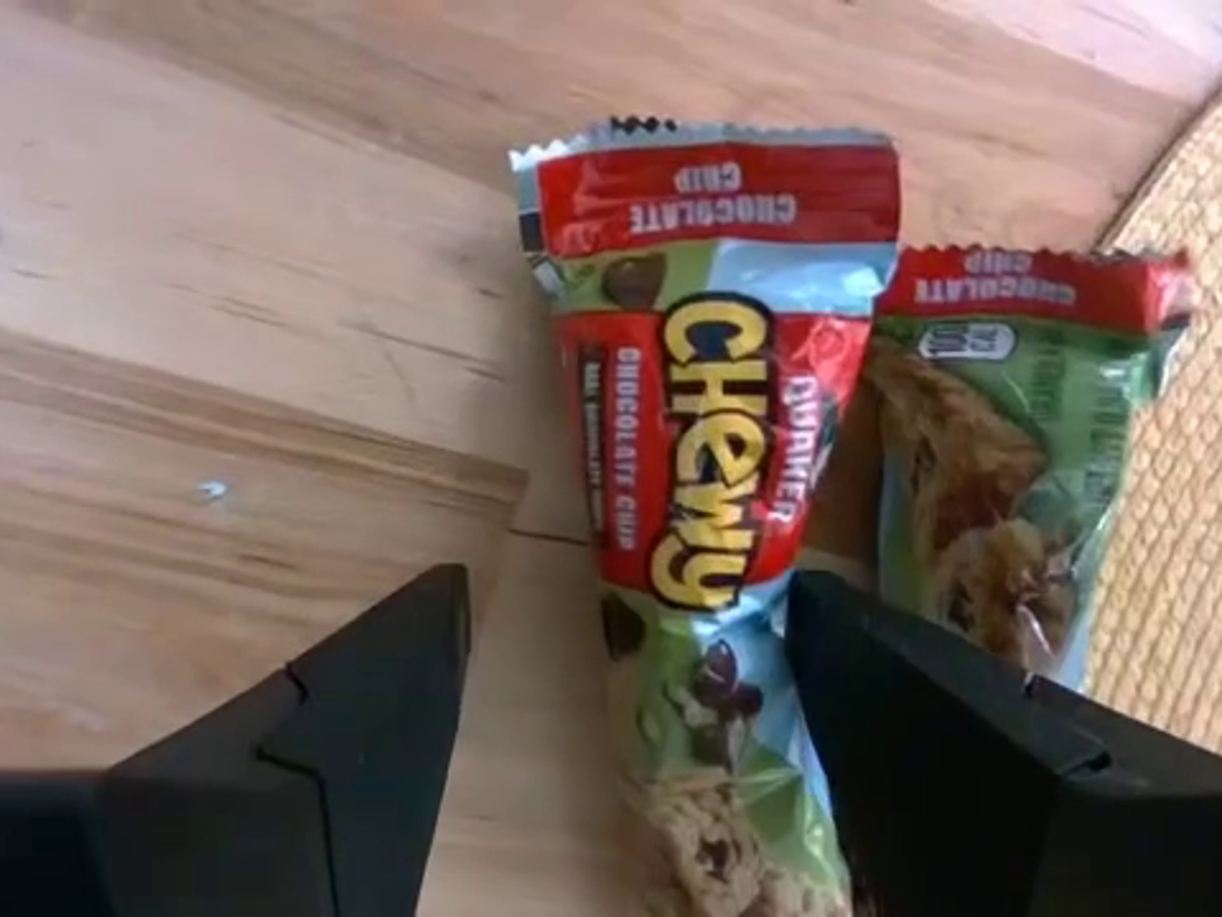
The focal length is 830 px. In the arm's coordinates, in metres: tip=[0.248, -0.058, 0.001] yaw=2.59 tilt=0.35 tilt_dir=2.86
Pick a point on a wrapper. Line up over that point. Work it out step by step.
Wrapper: at (1027, 340)
Spot straight below the gripper: (642, 609)
Error right in the image ≈ 0.041 m
Error up in the image ≈ 0.036 m
Image right, in the arm's axes = (cos(yaw), sin(yaw)) = (cos(2.59), sin(2.59)) = (-0.852, 0.524)
Image up, in the arm's axes = (-sin(yaw), cos(yaw)) = (-0.524, -0.852)
Move = error right × image right + error up × image up = 0.041 × (-0.852, 0.524) + 0.036 × (-0.524, -0.852) = (-0.054, -0.009) m
Goal = tip + move = (0.248, -0.058) + (-0.054, -0.009) = (0.194, -0.067) m
Length of the move = √((-0.054)² + (-0.009)²) = 0.055 m
Already lined up (within 0.02 m)? 0.055 ≥ 0.02, so no
